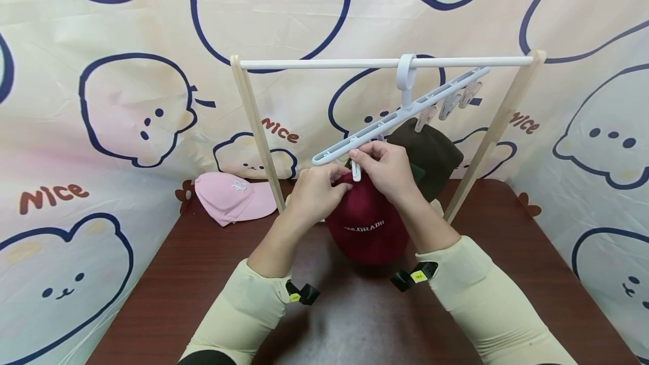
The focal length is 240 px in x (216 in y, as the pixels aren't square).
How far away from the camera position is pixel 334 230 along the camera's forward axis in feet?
1.64

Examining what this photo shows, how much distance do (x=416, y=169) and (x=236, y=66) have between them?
0.38 meters

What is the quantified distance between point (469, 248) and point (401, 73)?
27.7cm

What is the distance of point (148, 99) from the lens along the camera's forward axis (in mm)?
514

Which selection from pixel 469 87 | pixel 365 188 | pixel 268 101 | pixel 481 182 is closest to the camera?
pixel 365 188

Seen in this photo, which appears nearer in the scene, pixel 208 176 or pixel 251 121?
pixel 251 121

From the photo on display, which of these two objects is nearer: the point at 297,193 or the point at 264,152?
the point at 297,193

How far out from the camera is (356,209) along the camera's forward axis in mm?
415

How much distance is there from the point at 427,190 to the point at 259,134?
0.37 meters

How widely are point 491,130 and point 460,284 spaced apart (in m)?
0.29

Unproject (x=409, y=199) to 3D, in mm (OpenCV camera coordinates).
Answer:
(109, 25, 335)

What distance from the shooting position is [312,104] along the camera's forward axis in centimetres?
54.5

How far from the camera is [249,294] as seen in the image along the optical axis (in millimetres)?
317

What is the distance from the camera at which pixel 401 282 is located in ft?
1.14

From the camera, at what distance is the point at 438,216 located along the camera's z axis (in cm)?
33.4

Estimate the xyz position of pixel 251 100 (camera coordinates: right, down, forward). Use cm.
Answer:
(-13.1, -15.1, 40.0)

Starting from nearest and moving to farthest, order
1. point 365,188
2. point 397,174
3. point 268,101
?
point 397,174 < point 365,188 < point 268,101

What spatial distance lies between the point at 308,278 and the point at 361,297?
0.408ft

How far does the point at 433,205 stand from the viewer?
678mm

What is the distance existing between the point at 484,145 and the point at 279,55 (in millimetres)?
432

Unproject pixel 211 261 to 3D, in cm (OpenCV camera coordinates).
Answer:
(-28.5, 20.8, 58.0)

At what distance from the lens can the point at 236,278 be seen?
335 millimetres
